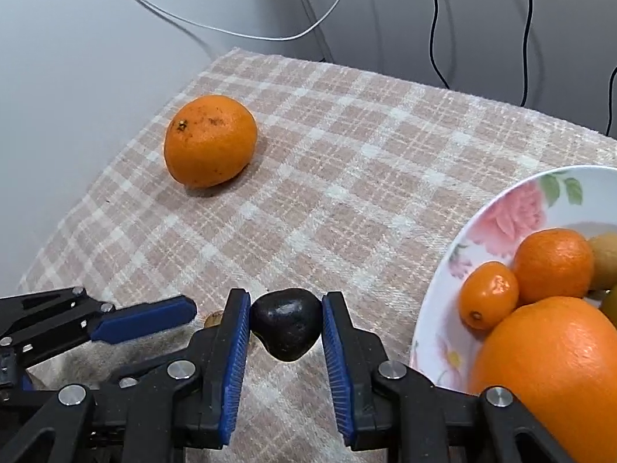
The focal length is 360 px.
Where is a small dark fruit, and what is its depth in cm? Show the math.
Location: (286, 323)
Opposite edges: (261, 342), (317, 298)
Size in the image = √((317 − 261)² + (342 − 298)²) = 71 px
Real size ≈ 2.4 cm
Depth = focal length × real size / size in the image = 360 × 2.4 / 71 = 12.2 cm
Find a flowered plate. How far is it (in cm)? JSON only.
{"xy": [541, 204], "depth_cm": 13.9}
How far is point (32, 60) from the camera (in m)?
0.27
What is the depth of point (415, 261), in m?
0.18
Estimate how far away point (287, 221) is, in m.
0.23
